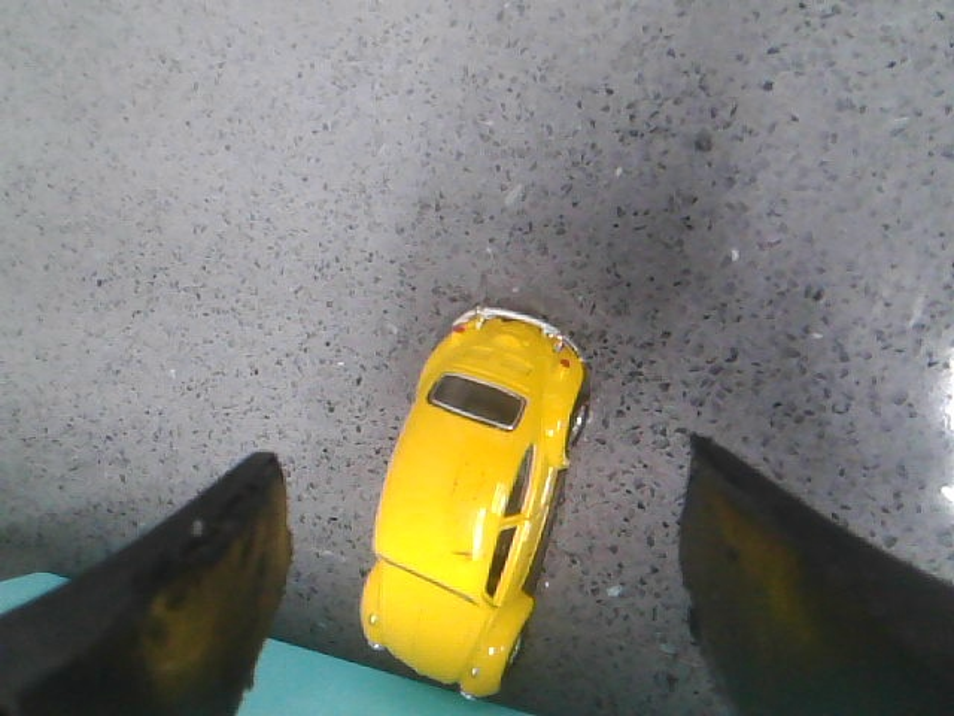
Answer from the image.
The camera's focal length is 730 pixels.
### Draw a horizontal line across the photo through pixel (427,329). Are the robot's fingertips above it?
no

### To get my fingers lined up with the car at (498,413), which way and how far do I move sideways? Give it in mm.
7 millimeters right

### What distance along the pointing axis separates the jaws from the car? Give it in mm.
approx. 71 millimeters

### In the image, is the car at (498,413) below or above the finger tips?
above

